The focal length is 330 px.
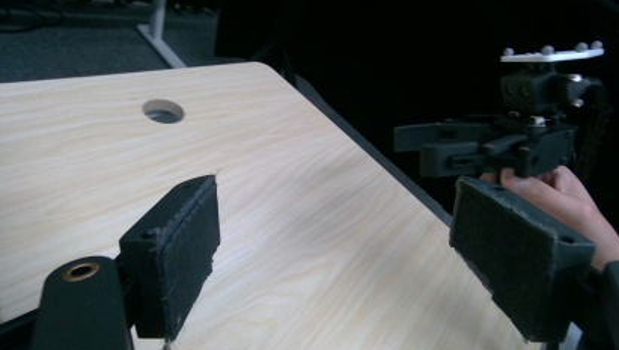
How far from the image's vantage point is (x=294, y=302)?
1.008 ft

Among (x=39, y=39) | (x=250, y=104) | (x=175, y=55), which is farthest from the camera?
(x=175, y=55)

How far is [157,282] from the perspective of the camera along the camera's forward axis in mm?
65

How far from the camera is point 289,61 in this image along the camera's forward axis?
1.634 m

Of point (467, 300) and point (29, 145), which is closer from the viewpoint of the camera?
point (29, 145)

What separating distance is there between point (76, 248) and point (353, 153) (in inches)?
14.88

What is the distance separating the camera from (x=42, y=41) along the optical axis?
1443 millimetres

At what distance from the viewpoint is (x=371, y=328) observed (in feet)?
1.054

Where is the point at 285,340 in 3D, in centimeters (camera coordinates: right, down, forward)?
(-2.1, 14.2, 28.0)

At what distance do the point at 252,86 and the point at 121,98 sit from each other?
7.96 inches

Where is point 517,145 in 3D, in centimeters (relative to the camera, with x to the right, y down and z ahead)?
(15.3, -2.2, 24.0)

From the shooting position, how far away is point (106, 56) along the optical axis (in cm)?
153.8

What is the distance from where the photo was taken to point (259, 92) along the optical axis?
0.535 metres

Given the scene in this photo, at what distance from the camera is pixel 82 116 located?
359 mm

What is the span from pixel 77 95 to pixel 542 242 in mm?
457

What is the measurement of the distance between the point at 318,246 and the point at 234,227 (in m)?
0.095

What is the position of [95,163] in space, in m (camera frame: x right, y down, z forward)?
(-0.215, -0.011, 0.325)

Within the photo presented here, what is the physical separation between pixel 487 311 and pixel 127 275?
445 millimetres

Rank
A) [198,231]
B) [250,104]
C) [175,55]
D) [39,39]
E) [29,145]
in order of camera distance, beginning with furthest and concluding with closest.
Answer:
[175,55]
[39,39]
[250,104]
[29,145]
[198,231]

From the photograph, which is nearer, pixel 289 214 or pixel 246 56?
pixel 289 214

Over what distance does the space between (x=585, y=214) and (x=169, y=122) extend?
0.432 meters

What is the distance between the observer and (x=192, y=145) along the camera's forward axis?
1.293ft

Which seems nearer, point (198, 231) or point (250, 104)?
point (198, 231)
